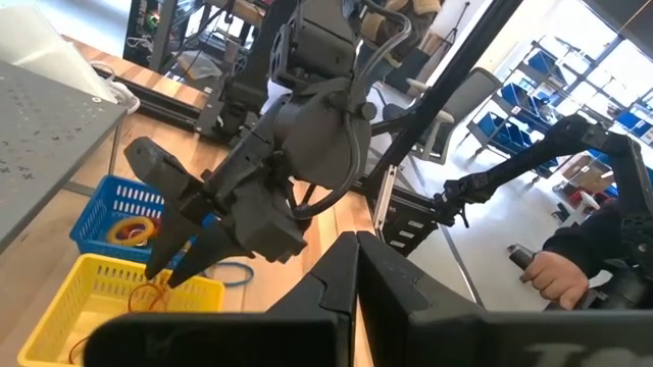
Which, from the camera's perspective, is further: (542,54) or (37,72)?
(542,54)

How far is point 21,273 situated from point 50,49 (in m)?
0.275

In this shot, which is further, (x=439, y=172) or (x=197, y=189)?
(x=439, y=172)

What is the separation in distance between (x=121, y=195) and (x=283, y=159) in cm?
29.3

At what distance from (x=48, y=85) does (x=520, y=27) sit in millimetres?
5211

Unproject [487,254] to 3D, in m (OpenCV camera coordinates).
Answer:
(1.397, 0.597, 2.897)

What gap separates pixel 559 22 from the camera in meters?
4.225

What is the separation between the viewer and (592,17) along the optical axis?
4.155 m

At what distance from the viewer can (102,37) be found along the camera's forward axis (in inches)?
90.97

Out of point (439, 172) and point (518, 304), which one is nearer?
point (518, 304)

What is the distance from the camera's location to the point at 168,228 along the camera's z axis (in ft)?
0.927

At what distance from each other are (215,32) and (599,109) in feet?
16.896

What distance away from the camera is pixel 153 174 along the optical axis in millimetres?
236

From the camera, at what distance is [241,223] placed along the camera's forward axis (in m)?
0.257

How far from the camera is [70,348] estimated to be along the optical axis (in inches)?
12.67

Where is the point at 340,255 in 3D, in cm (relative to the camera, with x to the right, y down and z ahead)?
(0.3, 1.8, 8.5)

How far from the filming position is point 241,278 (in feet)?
1.582
